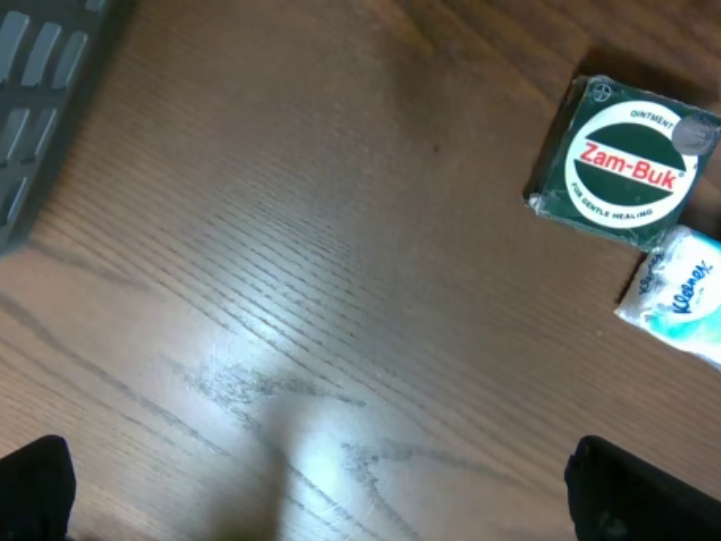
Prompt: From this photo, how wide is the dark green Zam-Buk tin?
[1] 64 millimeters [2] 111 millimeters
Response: 1

